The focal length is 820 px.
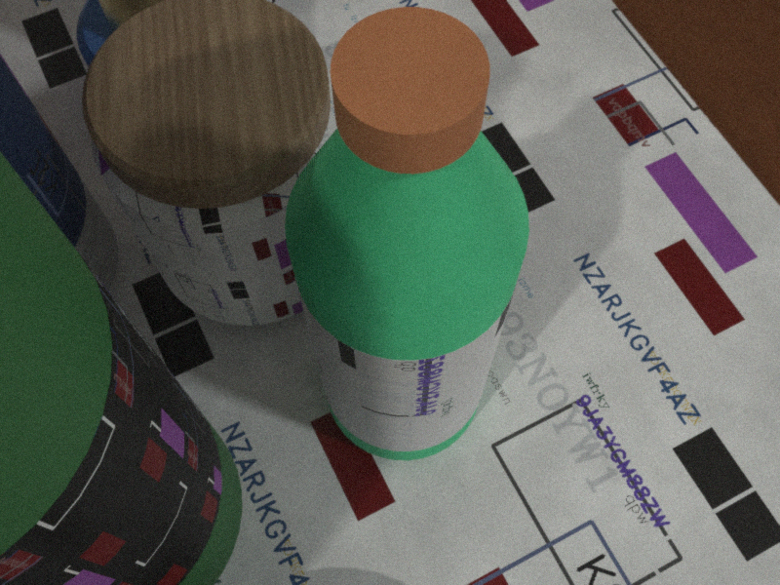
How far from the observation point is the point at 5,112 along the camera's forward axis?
0.817 feet

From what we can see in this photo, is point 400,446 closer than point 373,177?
No

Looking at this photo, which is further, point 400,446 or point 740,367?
point 740,367

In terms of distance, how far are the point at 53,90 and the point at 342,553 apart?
25.3 cm

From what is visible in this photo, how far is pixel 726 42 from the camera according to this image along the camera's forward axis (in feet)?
5.203

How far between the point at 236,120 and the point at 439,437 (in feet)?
0.423

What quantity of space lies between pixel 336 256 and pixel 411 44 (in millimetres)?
52

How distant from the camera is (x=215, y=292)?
0.996 ft

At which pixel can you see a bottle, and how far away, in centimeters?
(407, 234), 17.6 centimeters

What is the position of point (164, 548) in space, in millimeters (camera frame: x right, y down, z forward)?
(-62, 70, 227)

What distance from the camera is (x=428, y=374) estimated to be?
0.224 metres

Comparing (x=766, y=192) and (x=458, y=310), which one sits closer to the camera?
(x=458, y=310)

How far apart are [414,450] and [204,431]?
0.082m

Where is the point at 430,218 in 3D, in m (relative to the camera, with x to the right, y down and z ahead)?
(0.009, -0.015, 0.174)

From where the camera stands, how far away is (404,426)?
270 mm

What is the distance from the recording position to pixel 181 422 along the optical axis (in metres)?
0.224

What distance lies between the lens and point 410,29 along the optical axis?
0.519 feet

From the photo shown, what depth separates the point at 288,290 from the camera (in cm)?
31.2
